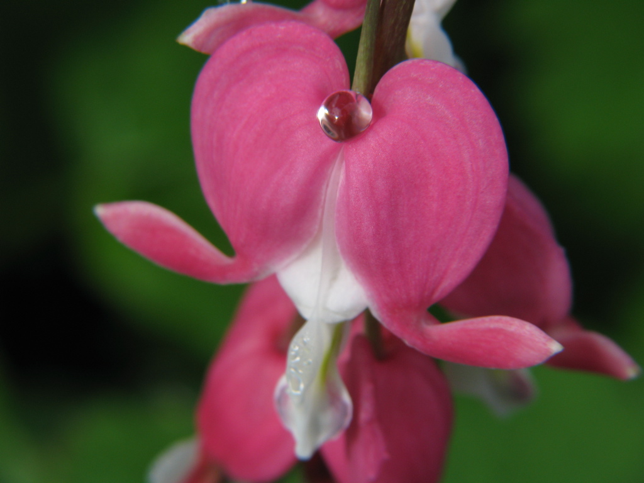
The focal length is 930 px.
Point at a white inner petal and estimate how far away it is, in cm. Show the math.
Position in the image: (321, 334)
Edges: (305, 458), (339, 155)
Size in the image = sqrt((339 - 305)^2 + (458 - 155)^2) = 305 px
True size: about 2.1 cm
Distance from the camera = focal length * true size / size in the image = 930 * 2.1 / 305 = 6.4 cm
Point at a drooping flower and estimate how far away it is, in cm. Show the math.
Position in the image: (341, 205)
Edges: (203, 31), (495, 366)
Size in the image = sqrt((495 - 203)^2 + (366 - 31)^2) = 444 px
True size: about 2.9 cm
Distance from the camera = focal length * true size / size in the image = 930 * 2.9 / 444 = 6.1 cm
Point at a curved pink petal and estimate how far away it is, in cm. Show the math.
Position in the image: (421, 190)
Edges: (395, 332), (444, 64)
Size in the image = sqrt((444 - 395)^2 + (332 - 64)^2) = 272 px
True size: about 1.7 cm
Distance from the camera = focal length * true size / size in the image = 930 * 1.7 / 272 = 5.8 cm
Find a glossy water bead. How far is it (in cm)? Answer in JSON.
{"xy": [344, 114], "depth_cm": 5.8}
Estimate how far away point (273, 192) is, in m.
0.062
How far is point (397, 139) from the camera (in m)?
0.059
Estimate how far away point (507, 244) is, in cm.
7.0
